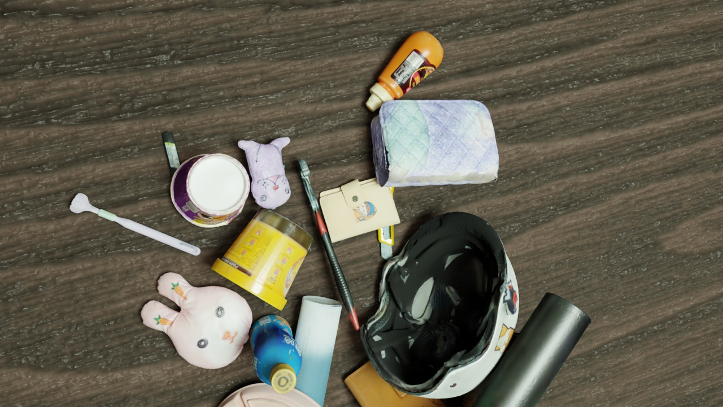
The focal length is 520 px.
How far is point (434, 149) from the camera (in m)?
0.790
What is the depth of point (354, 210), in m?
0.815
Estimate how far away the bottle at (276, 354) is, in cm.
71.1
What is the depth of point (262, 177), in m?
0.760
